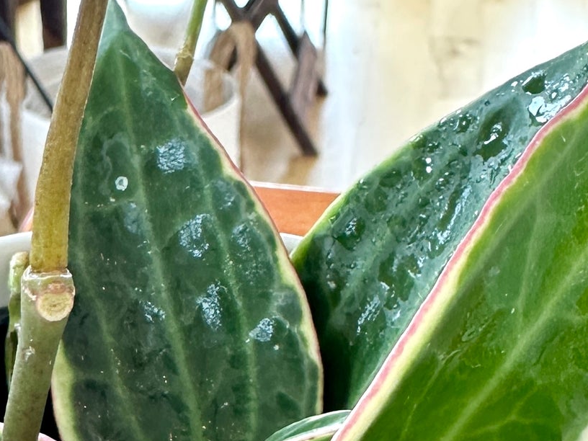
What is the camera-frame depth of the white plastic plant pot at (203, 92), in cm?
161.6
